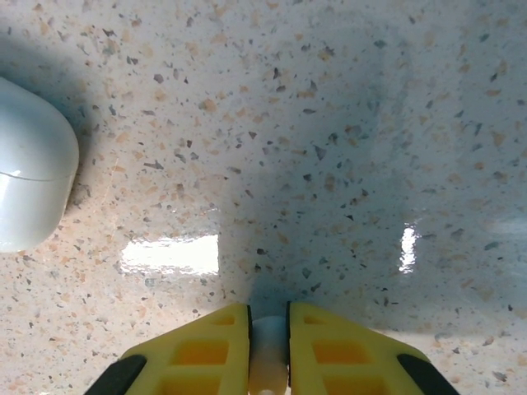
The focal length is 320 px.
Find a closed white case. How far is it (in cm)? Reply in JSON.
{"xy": [29, 177], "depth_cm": 7.3}
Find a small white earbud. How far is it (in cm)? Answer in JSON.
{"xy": [268, 354], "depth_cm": 8.0}
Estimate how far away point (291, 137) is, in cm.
8.0
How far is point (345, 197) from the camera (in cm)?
8.3
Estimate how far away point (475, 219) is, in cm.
8.0
